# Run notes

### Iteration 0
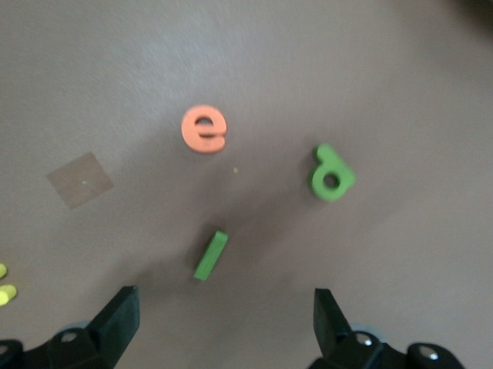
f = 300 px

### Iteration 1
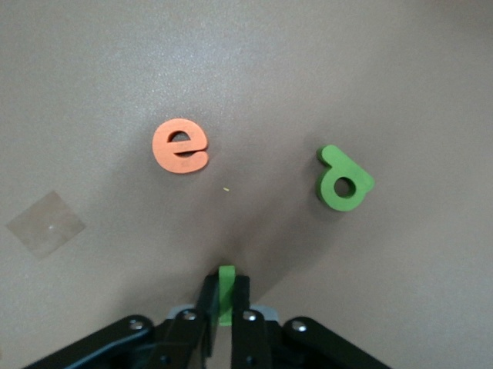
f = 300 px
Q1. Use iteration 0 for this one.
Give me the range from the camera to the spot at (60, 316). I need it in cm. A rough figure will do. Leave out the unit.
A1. 18

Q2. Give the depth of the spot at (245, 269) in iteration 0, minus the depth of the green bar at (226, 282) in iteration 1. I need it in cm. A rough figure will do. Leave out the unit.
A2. 4

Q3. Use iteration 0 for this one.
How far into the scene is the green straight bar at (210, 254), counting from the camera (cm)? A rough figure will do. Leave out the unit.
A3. 18

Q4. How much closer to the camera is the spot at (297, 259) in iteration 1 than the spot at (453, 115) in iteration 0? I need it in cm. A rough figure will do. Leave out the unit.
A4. 3

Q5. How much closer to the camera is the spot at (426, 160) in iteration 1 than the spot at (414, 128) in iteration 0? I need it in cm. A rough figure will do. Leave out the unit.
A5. 3

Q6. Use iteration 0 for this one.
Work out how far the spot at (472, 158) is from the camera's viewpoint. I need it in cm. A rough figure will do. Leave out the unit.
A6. 20

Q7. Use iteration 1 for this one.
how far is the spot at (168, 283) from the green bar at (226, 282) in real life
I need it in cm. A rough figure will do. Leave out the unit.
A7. 3

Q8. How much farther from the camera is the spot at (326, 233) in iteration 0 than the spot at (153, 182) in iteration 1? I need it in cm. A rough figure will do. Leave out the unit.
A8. 5

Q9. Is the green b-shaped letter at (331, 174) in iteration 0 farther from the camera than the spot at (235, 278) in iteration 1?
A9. yep

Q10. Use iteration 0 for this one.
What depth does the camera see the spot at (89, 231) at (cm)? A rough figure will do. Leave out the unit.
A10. 18

